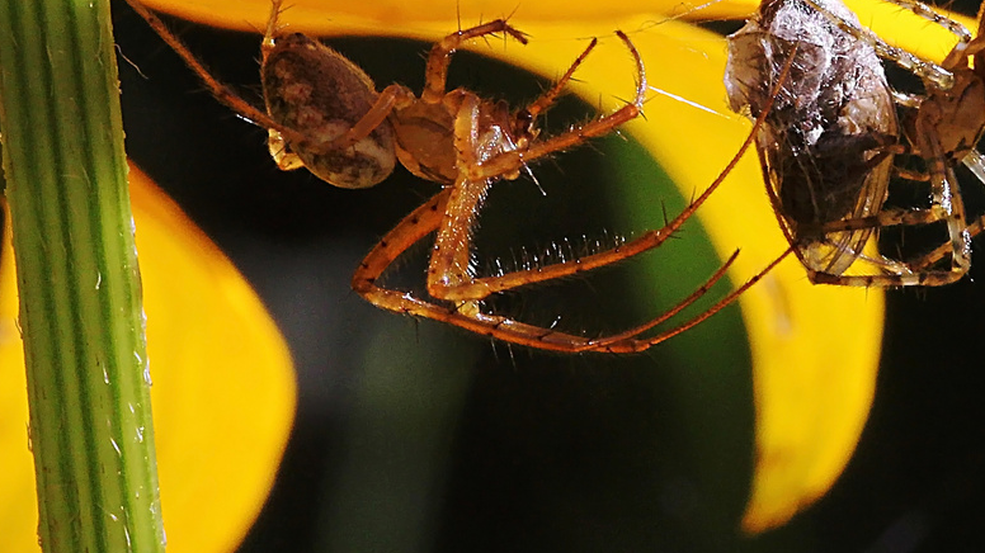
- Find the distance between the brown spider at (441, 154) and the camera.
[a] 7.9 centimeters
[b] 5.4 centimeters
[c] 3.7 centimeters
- b
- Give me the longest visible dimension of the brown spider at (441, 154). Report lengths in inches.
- 0.5 inches
